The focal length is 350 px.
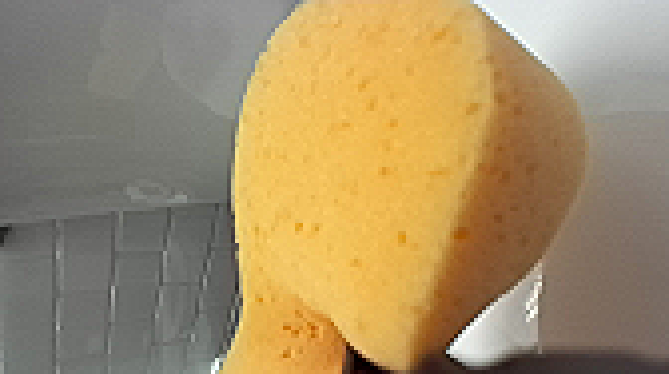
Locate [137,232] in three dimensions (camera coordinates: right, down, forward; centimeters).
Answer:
(-32.7, 7.4, 60.4)

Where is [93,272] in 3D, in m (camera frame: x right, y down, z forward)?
(-0.399, 0.142, 0.596)

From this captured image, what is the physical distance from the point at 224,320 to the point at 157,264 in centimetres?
22.8

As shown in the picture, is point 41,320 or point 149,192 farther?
point 41,320

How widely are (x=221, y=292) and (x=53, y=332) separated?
29.1 centimetres

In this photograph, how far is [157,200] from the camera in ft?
1.378

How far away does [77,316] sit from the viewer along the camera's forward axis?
61.4 cm

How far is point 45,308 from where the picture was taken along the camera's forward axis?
1.891 ft

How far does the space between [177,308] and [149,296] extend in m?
0.069

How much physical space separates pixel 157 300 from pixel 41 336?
0.184 metres

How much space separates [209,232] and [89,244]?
19.3cm

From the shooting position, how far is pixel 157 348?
0.735 meters

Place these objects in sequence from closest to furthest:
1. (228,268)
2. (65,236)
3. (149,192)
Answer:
(149,192) → (65,236) → (228,268)

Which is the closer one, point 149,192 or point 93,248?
point 149,192

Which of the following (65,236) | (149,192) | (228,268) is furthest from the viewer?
(228,268)

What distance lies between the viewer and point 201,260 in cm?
69.1

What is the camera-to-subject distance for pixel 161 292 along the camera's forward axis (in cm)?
67.9

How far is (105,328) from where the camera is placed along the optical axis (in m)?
0.651

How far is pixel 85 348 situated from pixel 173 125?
0.565m

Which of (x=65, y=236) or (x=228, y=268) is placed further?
(x=228, y=268)

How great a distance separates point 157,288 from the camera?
2.202ft

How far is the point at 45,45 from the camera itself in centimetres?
27.8

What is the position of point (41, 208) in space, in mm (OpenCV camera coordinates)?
(-310, 21, 378)
